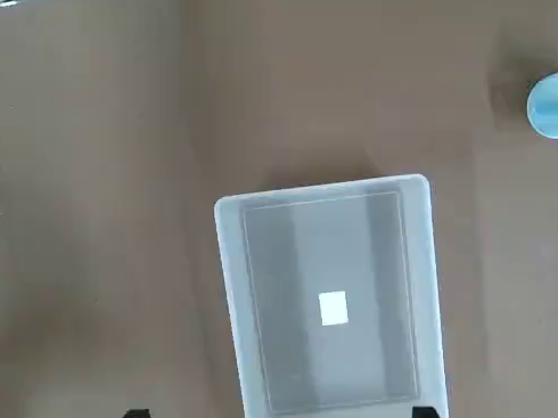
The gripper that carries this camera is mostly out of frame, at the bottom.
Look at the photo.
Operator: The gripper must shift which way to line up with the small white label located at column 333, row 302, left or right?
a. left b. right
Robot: b
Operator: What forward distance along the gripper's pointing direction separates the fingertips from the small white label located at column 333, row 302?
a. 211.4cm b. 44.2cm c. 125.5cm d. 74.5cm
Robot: b
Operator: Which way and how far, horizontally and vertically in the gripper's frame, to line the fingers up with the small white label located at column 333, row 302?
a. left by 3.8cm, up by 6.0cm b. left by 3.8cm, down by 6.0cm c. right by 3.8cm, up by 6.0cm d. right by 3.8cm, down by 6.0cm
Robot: d
